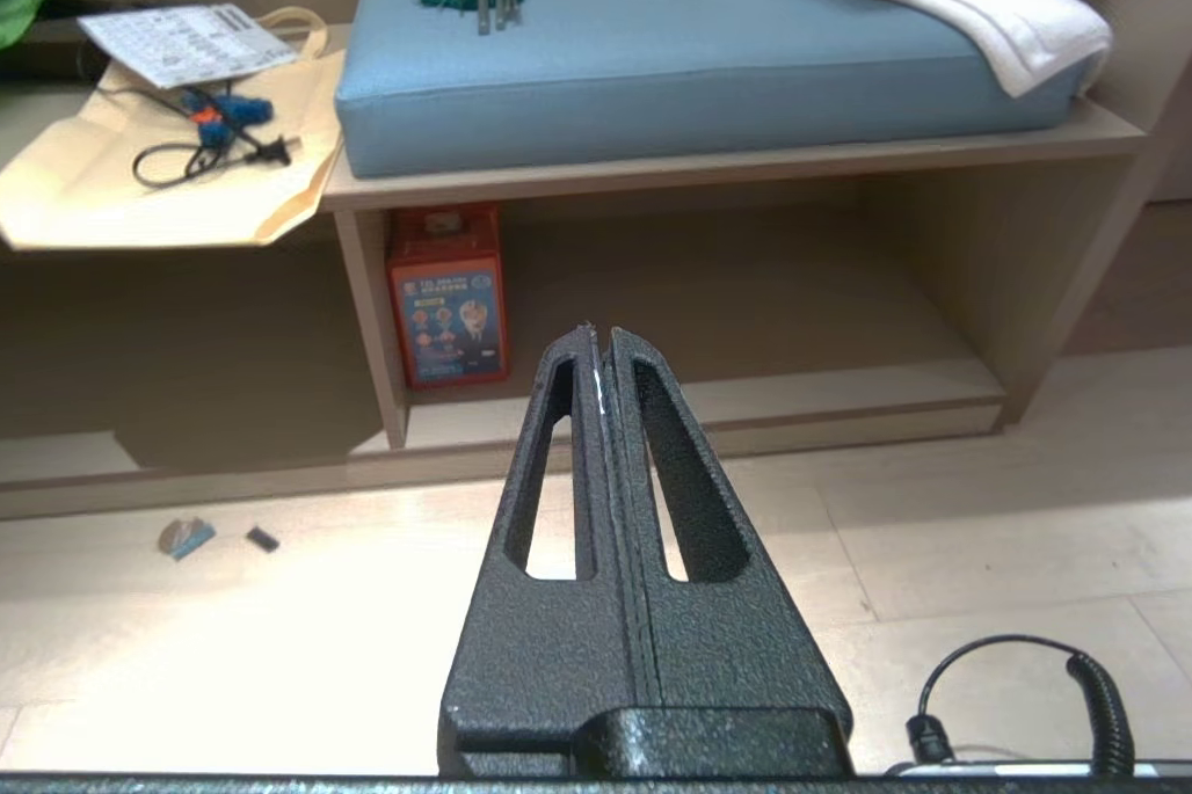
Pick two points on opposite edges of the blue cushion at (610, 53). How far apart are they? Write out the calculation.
Real size ~ 56.7 cm
Endpoints: (344, 72), (954, 29)
Size in pixels = sqrt((954 - 344)**2 + (72 - 29)**2) = 612 px
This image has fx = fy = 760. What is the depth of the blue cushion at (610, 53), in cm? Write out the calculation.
Distance = focal length * real size / size in pixels = 760 * 56.7 / 612 = 70.4 cm
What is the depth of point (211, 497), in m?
0.96
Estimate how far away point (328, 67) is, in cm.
90.6
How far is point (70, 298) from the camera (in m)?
1.17
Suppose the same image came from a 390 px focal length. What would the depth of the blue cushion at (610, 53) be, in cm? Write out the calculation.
Distance = focal length * real size / size in pixels = 390 * 56.7 / 612 = 36.1 cm
